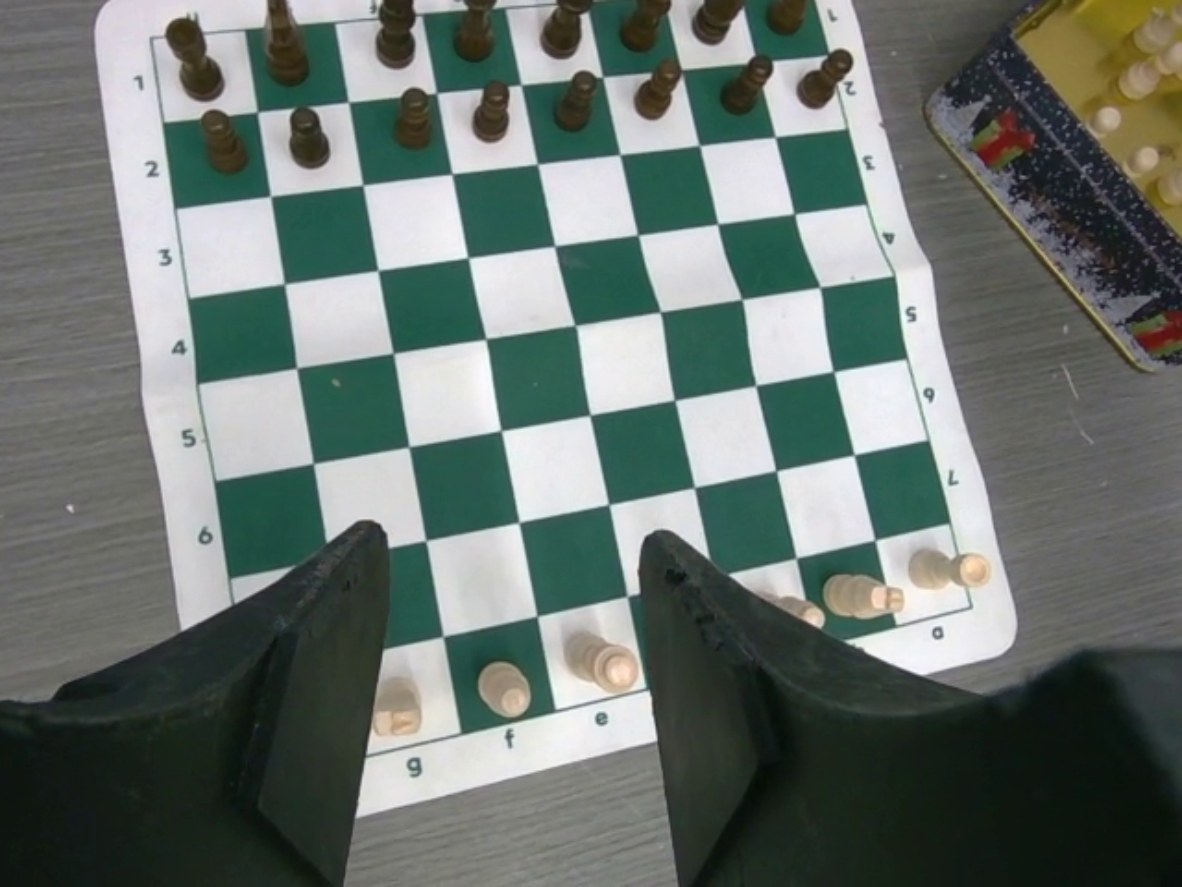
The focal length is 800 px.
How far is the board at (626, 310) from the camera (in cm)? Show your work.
Real span ≈ 33.4 cm
Opposite edges: (150, 430), (915, 238)
Apparent span = √((915 - 150)² + (430 - 238)²) = 789 px
Depth = focal length · real span / apparent span = 800 · 33.4 / 789 = 33.9 cm
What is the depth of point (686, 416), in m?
0.331
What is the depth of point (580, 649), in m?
0.302
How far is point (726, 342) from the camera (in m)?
0.338
